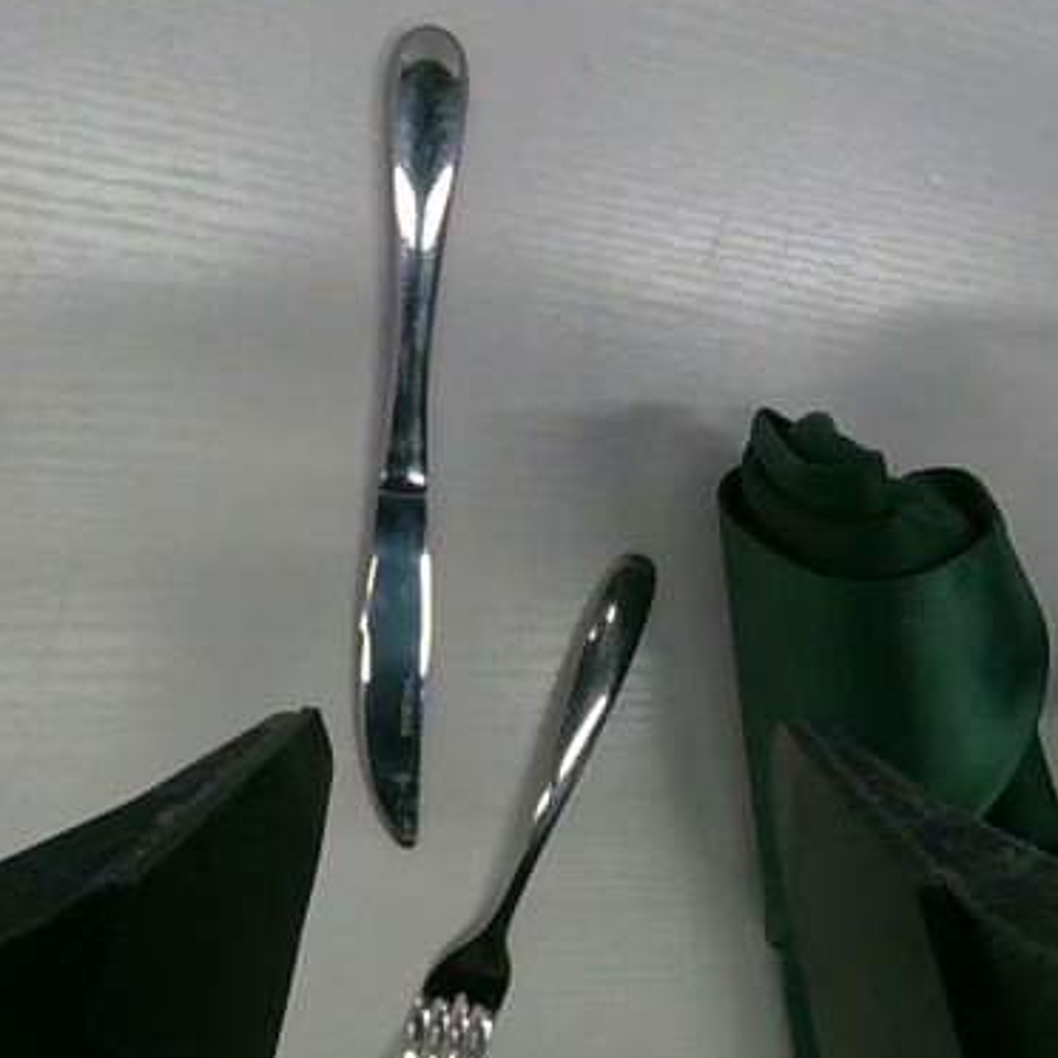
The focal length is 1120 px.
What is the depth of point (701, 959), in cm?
32.0
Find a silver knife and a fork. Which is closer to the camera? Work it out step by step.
Silver knife: at (428, 58), depth: about 23.4 cm
Fork: at (459, 999), depth: about 29.9 cm
Comparison: 23.4 < 29.9
Answer: silver knife
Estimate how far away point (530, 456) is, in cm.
26.7
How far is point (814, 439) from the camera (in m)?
0.23
